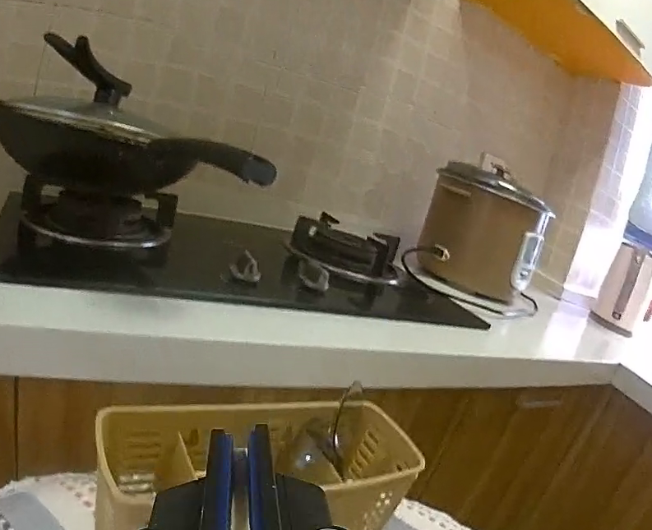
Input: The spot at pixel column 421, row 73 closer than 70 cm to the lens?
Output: No.
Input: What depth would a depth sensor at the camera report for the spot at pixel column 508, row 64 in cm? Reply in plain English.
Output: Looks like 128.3 cm.
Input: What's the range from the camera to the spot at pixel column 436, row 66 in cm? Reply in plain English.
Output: That's 117.6 cm.
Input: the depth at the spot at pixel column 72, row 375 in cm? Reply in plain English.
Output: The depth is 38.9 cm.
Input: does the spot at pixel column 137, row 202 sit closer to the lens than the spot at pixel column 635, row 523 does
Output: Yes.
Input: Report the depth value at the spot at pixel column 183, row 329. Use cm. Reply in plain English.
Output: Roughly 44.6 cm from the viewpoint.
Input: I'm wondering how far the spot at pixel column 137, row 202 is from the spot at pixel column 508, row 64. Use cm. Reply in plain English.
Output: My estimate is 109.8 cm.
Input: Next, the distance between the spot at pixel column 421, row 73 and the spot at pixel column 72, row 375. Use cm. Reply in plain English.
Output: About 106.0 cm apart.
